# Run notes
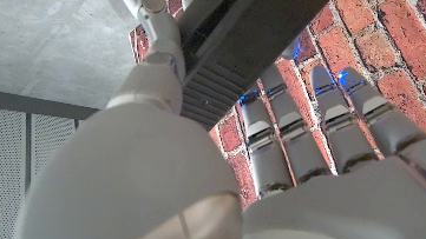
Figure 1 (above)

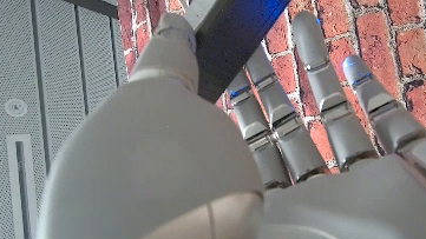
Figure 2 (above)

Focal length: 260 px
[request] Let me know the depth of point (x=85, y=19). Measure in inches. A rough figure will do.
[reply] 61
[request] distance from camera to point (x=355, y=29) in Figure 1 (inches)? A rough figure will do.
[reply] 21
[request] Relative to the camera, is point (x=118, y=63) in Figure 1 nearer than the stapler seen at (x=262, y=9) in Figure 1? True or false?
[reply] false
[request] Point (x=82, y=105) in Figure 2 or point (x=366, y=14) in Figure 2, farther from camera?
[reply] point (x=82, y=105) in Figure 2
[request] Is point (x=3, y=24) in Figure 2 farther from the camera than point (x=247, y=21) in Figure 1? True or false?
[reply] true
